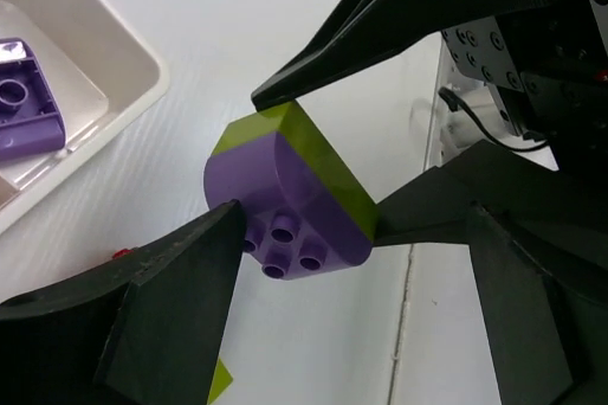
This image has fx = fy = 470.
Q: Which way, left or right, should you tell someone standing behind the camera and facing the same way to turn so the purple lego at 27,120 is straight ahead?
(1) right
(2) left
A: 2
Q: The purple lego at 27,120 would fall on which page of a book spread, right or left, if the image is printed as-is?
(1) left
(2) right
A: 1
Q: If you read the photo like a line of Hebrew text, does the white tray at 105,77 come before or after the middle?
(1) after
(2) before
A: 1
